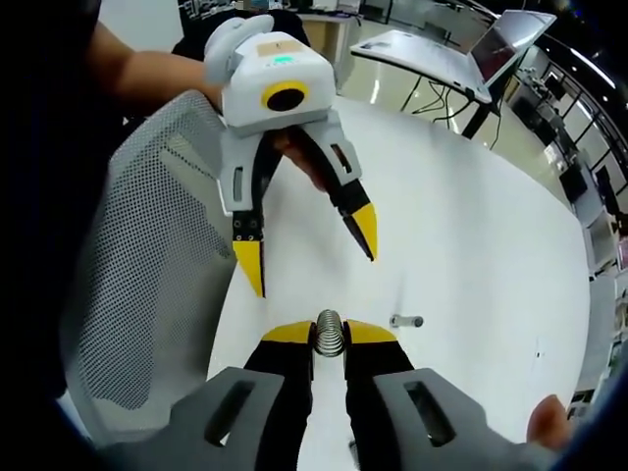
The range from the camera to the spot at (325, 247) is 25 centimetres.
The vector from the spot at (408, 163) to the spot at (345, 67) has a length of 229 centimetres.
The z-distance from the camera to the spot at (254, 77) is 8 centimetres.
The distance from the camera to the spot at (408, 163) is 32 centimetres.
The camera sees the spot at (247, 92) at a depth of 9 centimetres.
